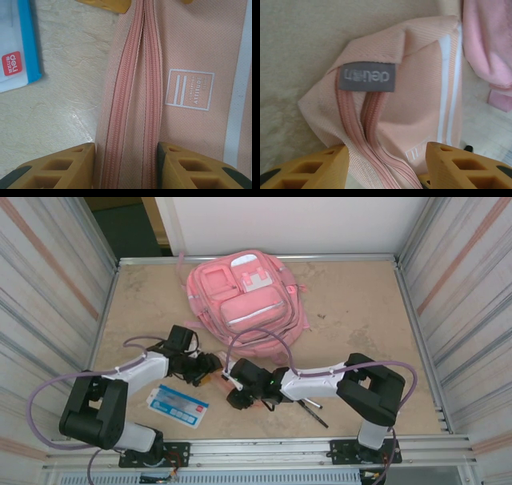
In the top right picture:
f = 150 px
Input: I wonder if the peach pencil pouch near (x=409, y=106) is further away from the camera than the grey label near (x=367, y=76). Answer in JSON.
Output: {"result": true}
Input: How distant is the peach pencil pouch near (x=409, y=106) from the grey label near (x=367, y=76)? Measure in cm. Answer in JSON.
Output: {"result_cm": 5.1}
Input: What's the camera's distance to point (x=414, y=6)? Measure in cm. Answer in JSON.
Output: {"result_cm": 8.9}
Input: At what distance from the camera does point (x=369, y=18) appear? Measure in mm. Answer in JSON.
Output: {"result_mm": 77}
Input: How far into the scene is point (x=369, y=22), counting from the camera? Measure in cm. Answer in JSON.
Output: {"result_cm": 7.8}
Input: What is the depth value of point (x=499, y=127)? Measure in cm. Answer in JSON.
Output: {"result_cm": 33.9}
